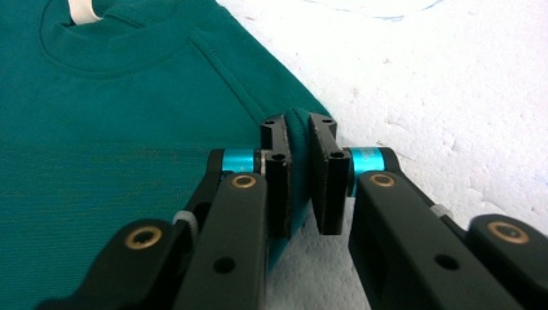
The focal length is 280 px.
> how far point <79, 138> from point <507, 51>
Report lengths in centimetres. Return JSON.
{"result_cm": 19.3}
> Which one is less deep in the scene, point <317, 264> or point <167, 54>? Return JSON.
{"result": "point <317, 264>"}
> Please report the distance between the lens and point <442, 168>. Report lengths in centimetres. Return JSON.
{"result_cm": 10.3}
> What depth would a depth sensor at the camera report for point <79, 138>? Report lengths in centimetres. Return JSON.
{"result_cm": 12.6}
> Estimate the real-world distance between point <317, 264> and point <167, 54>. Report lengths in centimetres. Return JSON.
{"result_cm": 12.5}
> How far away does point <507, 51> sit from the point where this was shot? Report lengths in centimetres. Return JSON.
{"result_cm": 12.1}
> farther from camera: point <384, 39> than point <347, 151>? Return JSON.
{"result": true}
